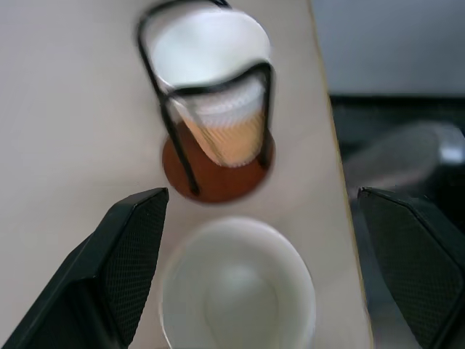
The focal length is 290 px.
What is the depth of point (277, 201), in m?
0.25
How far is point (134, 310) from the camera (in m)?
0.07
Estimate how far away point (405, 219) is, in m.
0.08
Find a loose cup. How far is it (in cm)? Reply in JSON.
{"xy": [237, 287], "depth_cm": 20.7}
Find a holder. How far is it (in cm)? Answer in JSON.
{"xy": [210, 88], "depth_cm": 15.4}
